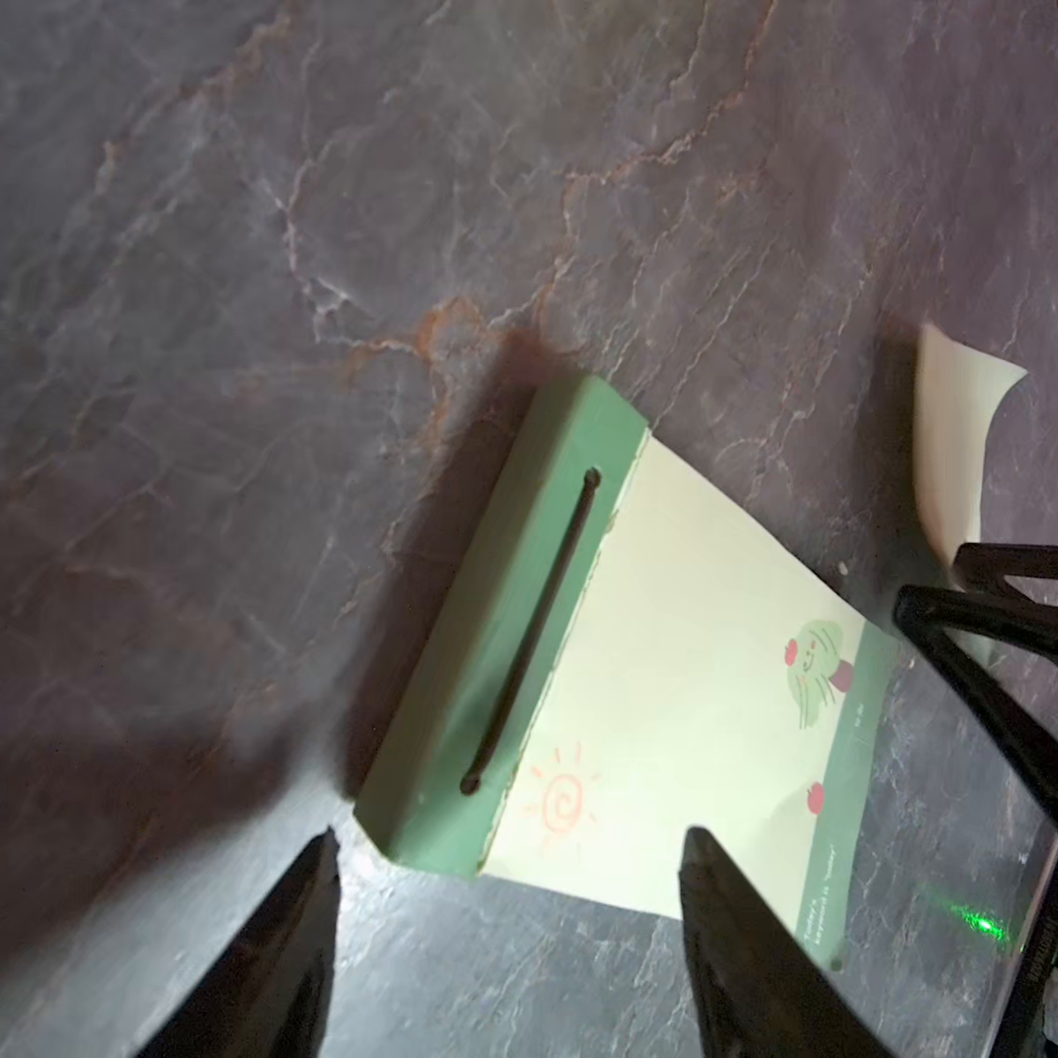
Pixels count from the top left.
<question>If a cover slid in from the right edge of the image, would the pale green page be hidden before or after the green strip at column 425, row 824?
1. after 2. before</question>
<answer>2. before</answer>
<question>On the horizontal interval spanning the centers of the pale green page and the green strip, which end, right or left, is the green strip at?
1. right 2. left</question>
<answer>2. left</answer>
